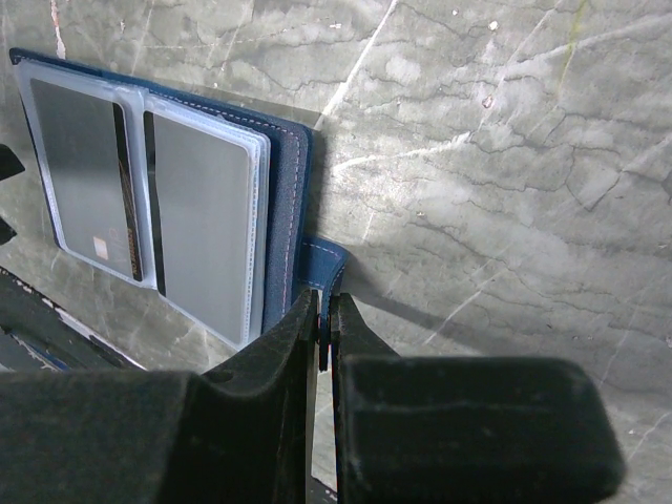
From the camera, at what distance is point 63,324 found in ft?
0.94

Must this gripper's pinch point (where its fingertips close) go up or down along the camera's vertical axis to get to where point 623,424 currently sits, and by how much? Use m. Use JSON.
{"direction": "down", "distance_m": 0.039}

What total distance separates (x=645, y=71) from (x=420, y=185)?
0.199ft

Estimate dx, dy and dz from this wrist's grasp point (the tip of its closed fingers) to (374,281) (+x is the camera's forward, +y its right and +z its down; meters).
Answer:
(0.002, 0.014, -0.005)

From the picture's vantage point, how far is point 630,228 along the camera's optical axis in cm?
10.7

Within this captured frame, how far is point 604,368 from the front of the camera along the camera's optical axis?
12.5 centimetres

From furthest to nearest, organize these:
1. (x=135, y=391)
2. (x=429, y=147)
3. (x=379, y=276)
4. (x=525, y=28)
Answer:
(x=379, y=276) > (x=429, y=147) > (x=525, y=28) > (x=135, y=391)

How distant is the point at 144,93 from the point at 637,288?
0.572 ft

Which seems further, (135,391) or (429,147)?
(429,147)

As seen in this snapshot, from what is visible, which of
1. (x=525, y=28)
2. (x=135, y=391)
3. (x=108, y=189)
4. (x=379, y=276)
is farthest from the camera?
(x=108, y=189)

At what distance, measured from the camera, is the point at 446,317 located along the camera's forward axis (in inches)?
5.66

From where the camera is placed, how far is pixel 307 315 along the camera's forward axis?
0.11m

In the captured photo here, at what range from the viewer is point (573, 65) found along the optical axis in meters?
0.10

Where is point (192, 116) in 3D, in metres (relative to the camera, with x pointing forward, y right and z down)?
(0.142, -0.052, -0.046)

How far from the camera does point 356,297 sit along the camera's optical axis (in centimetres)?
15.8

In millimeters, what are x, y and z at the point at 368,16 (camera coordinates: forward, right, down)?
(115, 7, -66)

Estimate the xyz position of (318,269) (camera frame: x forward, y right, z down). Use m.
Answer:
(0.155, -0.009, 0.008)

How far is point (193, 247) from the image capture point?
0.17 meters

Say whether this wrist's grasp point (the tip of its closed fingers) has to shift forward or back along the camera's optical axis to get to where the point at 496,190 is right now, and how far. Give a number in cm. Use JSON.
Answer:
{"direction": "back", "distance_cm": 3.1}

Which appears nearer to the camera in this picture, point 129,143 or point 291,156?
point 291,156

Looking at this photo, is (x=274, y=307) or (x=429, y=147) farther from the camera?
(x=274, y=307)

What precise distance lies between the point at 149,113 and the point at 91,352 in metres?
0.21

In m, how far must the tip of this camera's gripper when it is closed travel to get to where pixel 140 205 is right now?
0.10

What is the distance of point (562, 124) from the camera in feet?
0.34

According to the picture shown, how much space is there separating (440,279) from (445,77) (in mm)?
63

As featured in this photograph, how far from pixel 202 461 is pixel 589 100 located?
112 mm

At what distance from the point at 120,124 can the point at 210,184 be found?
4.9cm
